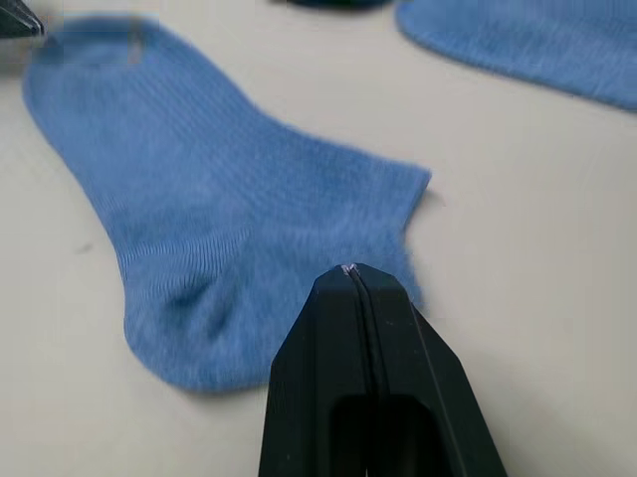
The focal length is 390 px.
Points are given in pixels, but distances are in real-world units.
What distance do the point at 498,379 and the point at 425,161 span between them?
7.3cm

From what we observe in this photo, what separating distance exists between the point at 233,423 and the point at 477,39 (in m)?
0.190

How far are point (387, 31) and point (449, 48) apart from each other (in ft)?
0.114

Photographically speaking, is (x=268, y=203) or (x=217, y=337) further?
(x=268, y=203)

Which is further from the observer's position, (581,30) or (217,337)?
(581,30)

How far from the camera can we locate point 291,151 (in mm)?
141

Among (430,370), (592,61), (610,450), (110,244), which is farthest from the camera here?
(592,61)

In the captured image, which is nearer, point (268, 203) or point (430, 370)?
point (430, 370)

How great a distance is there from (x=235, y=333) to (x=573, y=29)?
0.199 m

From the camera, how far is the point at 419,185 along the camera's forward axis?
125 mm

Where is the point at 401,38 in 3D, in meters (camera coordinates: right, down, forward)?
(0.042, -0.100, 0.192)

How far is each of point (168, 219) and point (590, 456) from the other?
127 millimetres

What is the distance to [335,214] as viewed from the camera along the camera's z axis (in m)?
0.124

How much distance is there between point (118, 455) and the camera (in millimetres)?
86

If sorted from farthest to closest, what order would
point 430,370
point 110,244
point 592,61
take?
point 592,61 → point 110,244 → point 430,370

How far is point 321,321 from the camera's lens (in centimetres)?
6.8

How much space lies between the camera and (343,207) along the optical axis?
0.126 meters

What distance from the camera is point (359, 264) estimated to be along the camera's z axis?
0.097 m

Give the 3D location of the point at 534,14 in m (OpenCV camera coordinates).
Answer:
(0.104, -0.108, 0.184)

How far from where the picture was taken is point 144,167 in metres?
0.142

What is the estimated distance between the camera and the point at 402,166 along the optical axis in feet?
0.425

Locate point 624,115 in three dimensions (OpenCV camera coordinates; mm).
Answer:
(119, -48, 149)
